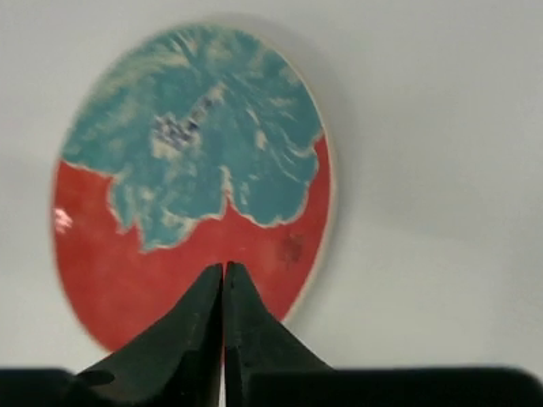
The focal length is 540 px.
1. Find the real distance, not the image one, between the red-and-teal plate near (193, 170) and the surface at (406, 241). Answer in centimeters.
13
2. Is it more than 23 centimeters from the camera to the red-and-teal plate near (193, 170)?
Yes
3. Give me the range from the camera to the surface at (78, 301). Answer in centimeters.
35
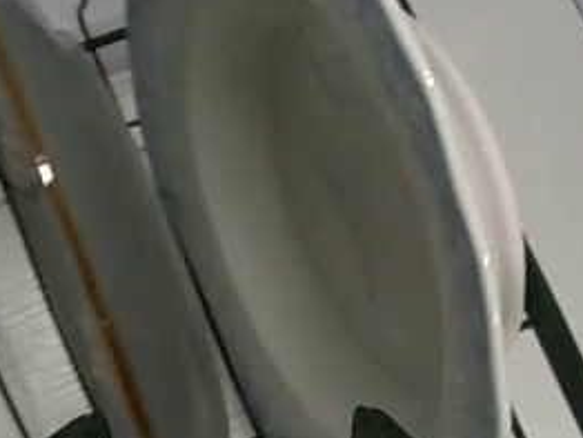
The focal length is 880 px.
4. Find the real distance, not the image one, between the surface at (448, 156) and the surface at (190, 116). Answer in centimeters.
15
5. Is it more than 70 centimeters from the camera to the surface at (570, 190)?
No
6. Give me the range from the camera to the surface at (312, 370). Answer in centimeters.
29
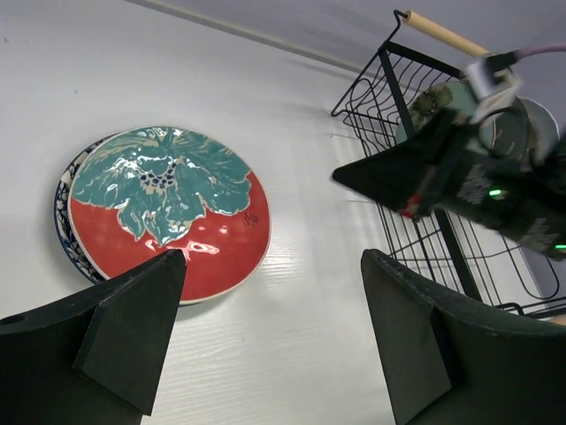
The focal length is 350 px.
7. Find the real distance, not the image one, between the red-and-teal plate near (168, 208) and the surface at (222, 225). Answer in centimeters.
6
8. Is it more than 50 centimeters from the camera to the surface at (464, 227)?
Yes
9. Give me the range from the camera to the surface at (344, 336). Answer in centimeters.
44
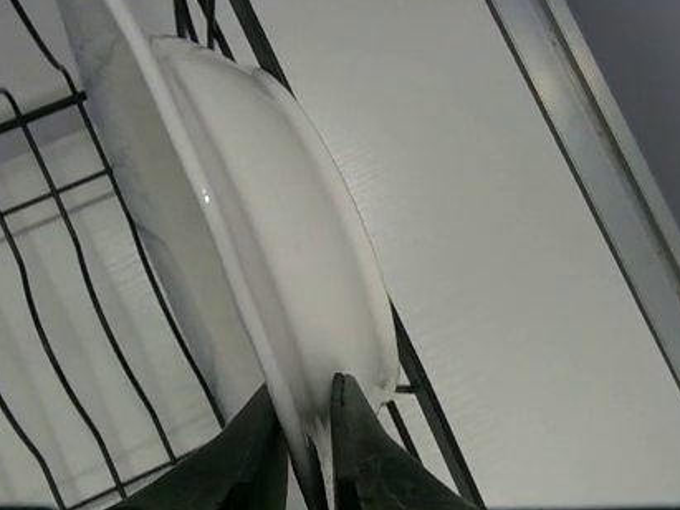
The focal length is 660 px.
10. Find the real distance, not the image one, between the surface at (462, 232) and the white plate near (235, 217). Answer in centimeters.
24
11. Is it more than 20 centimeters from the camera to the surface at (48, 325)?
Yes
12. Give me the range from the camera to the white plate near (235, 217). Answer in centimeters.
12
